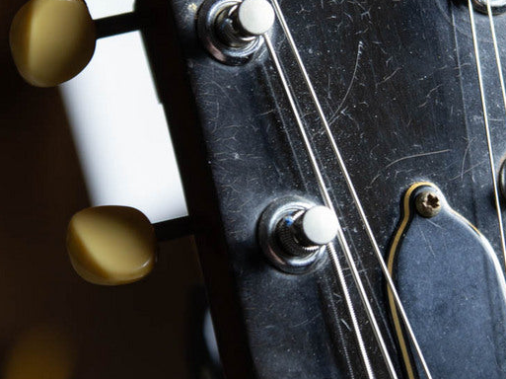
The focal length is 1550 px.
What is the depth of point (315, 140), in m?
0.283
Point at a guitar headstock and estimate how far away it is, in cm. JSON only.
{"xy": [346, 1], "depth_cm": 28.8}
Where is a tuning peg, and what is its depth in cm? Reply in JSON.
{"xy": [59, 36], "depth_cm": 28.1}
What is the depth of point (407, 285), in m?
0.282
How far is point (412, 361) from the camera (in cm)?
27.9
